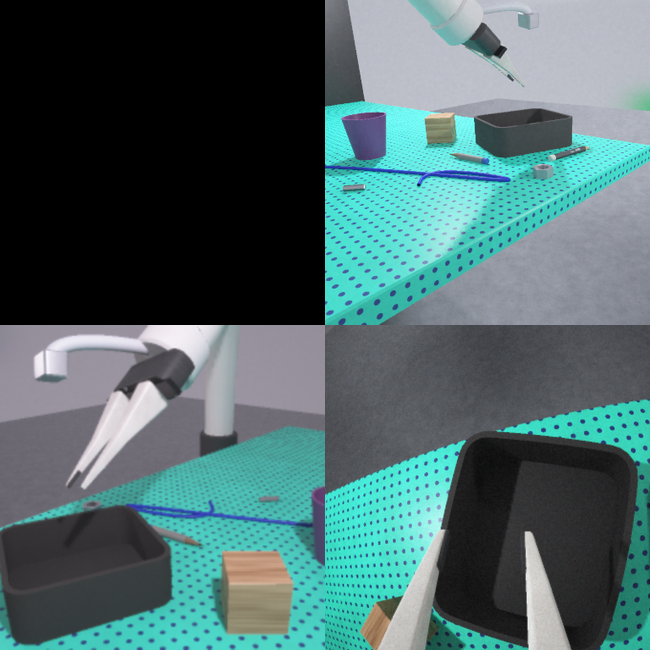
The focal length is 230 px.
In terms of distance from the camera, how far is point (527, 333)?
122.5cm

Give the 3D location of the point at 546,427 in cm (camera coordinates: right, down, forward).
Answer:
(5.9, -6.1, 22.1)

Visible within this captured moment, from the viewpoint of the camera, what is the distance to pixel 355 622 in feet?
0.83

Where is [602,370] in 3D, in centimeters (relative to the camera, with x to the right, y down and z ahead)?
(59.8, -64.0, 99.7)

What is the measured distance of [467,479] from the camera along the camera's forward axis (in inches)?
7.68

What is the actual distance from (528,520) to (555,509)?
27 millimetres

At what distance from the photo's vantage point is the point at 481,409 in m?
1.18

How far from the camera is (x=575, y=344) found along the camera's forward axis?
1.09 m

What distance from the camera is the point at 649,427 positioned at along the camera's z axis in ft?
0.60

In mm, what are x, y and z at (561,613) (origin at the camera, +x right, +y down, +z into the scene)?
(64, 112, 172)

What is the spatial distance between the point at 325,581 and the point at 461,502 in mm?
308

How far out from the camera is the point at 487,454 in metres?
0.21

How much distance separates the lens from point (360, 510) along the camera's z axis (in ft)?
0.94

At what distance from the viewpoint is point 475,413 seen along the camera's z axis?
118.6cm
